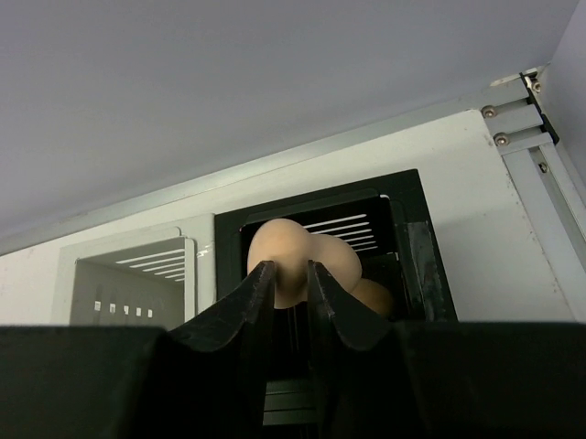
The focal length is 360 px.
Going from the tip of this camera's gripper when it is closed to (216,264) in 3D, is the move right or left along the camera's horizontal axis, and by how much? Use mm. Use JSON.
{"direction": "left", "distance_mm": 37}

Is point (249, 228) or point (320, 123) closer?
point (249, 228)

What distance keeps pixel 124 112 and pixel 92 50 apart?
2.44 inches

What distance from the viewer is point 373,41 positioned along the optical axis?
266 millimetres

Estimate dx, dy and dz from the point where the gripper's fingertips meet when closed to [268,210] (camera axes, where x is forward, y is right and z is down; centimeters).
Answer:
(3.7, -1.1, -2.4)

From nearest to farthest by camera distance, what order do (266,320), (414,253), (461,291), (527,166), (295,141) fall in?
(266,320) < (414,253) < (461,291) < (527,166) < (295,141)

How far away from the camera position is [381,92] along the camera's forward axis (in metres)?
0.317

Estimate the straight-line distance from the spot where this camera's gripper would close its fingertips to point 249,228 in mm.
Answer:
47

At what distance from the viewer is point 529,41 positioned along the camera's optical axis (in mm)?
285

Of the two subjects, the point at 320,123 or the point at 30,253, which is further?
the point at 30,253

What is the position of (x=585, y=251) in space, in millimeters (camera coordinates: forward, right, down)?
(264, 219, 25)

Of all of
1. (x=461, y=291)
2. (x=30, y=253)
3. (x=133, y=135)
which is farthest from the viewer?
(x=30, y=253)

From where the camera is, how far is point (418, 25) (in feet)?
0.846

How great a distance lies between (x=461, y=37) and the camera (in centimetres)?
27.4

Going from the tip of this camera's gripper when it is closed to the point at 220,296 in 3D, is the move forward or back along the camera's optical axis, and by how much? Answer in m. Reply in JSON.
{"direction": "forward", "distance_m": 0.028}

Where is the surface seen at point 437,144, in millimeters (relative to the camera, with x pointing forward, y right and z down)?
(305, 125, -63)

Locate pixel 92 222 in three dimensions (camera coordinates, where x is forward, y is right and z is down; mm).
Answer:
(407, -225, 5)

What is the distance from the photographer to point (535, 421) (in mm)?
28

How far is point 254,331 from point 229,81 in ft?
0.809

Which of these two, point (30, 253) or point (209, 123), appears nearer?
point (209, 123)

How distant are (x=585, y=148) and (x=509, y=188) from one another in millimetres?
70

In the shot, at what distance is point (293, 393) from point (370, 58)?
0.805ft

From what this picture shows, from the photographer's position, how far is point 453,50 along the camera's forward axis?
28.4 centimetres

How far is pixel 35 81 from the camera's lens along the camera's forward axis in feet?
0.833

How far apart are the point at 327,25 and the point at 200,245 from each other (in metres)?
0.175

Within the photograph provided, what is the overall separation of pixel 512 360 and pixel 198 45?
0.267 metres

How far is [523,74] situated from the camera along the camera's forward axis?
1.040 feet
